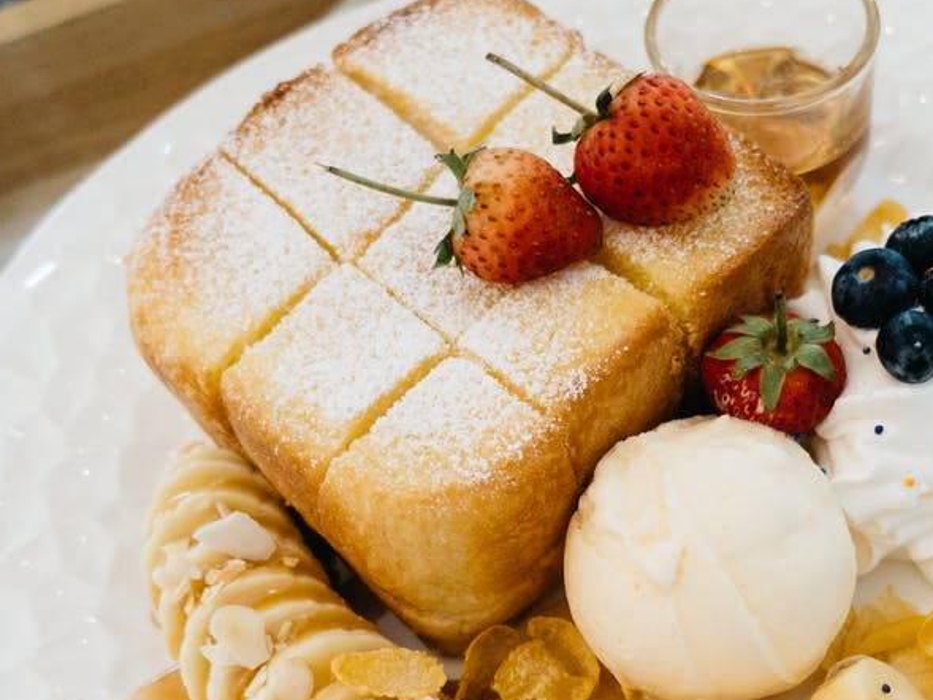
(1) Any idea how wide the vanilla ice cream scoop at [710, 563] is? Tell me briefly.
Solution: The vanilla ice cream scoop at [710, 563] measures 54 mm across.
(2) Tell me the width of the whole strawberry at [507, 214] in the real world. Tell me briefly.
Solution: A grasp on the whole strawberry at [507, 214] requires a jaw opening of about 25 mm.
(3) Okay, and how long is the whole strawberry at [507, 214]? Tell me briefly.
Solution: A ruler laid along the whole strawberry at [507, 214] would read about 52 mm.
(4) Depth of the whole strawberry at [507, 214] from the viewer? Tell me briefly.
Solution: Looking through the camera, the whole strawberry at [507, 214] is about 301 mm away.
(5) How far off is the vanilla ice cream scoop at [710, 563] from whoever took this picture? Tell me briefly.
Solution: The depth of the vanilla ice cream scoop at [710, 563] is 298 mm.
